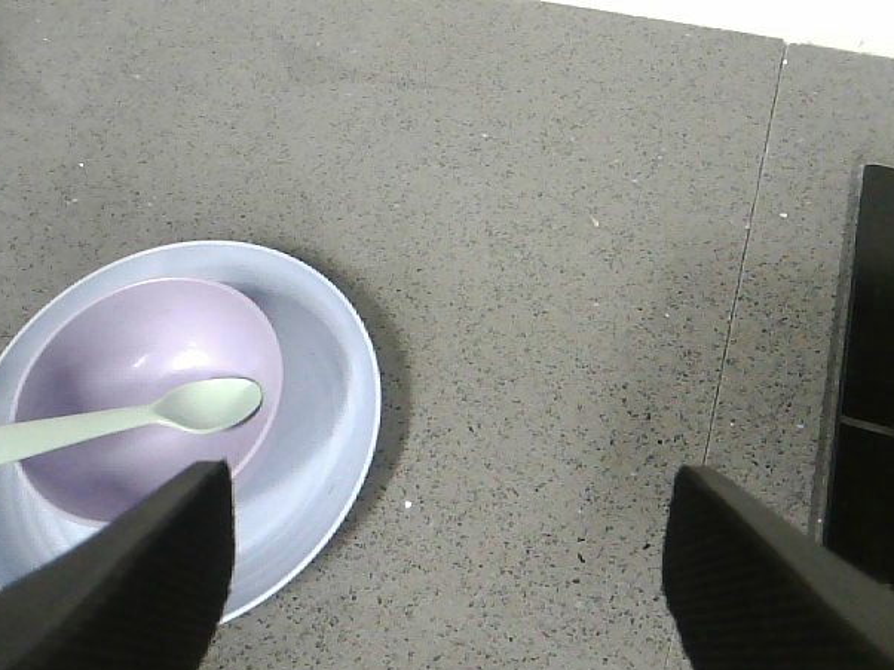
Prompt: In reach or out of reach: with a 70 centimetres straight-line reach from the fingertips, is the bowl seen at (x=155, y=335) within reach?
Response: Yep

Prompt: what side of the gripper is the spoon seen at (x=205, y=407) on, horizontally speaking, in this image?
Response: Left

